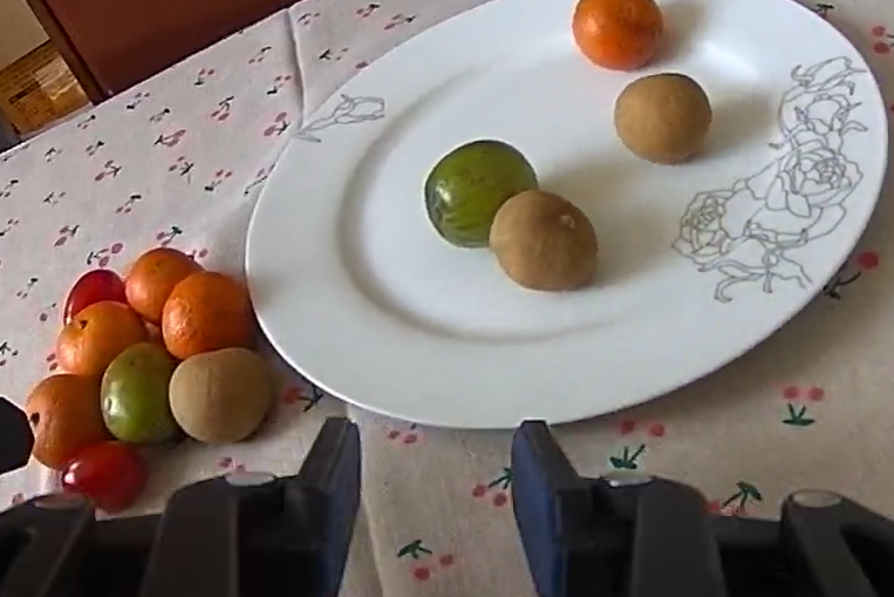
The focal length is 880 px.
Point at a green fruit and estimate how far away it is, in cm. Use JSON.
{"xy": [480, 174], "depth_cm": 24.1}
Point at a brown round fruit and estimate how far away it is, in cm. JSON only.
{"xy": [545, 248], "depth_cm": 22.1}
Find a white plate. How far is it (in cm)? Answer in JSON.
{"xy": [715, 248], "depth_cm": 22.3}
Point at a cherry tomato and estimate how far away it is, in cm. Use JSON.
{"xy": [109, 470], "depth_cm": 23.4}
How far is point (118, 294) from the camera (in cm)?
30.4
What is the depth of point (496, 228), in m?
0.231
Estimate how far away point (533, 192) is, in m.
0.229
